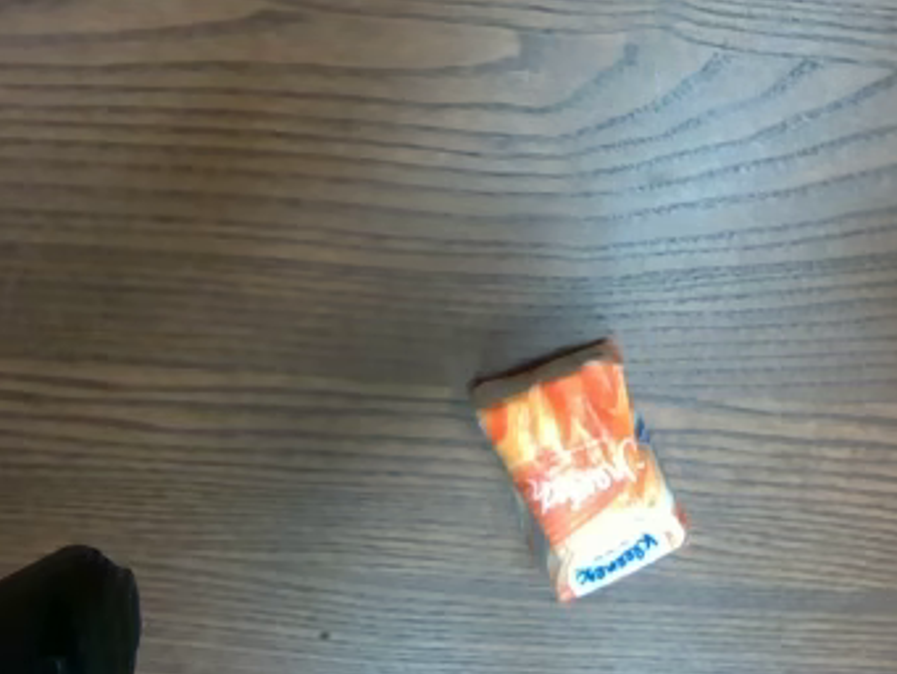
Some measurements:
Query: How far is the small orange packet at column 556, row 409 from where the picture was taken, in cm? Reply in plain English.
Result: Somewhere near 27.5 cm.
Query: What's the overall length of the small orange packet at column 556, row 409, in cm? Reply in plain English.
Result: Looks like 7.5 cm.
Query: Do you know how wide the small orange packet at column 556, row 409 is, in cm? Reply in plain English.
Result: roughly 4.4 cm
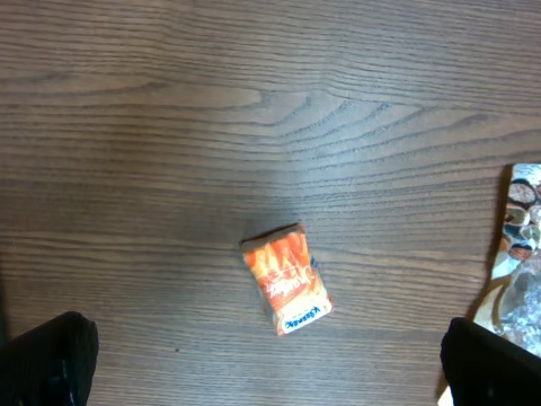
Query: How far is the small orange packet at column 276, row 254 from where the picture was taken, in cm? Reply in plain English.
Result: Somewhere near 27.5 cm.
